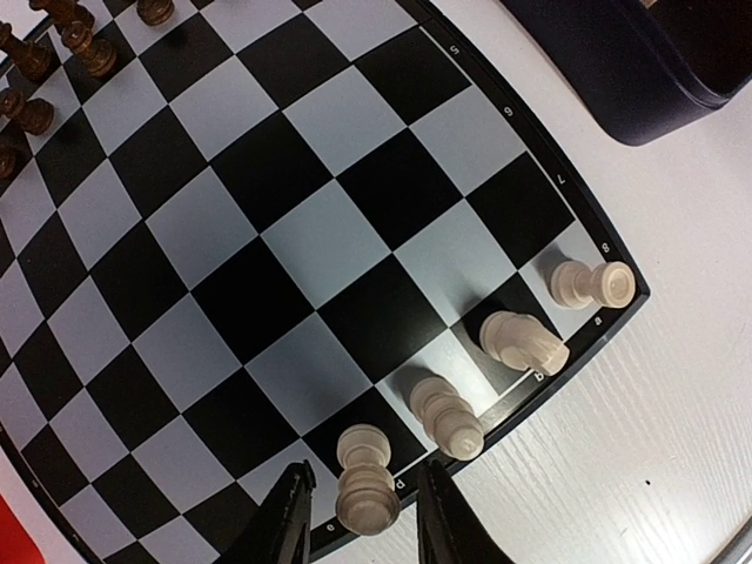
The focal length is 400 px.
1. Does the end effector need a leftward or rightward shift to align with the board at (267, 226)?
Left
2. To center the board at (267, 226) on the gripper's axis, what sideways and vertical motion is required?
3.3 centimeters left, 4.7 centimeters up
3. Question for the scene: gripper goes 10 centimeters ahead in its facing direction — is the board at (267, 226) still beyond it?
No
